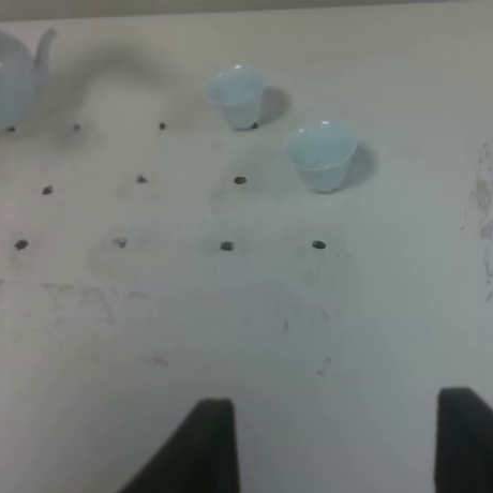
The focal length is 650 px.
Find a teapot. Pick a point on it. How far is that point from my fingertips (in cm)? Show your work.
Where the fingertips would meet: at (321, 421), depth: about 12.0 cm
Teapot: at (3, 79), depth: about 57.6 cm
Ahead = object depth - fingertip depth = 57.6 - 12.0 = 45.6 cm
Right of the fingertips: about -26.8 cm
Down from the fingertips: about -18.6 cm
Straight-line distance = sqrt(ahead^2 + right^2 + down^2) = sqrt(45.6^2 + (-26.8)^2 + (-18.6)^2) = 56.1 cm
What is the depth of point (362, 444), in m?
0.39
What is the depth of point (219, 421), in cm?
10.5
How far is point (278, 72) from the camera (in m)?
0.65
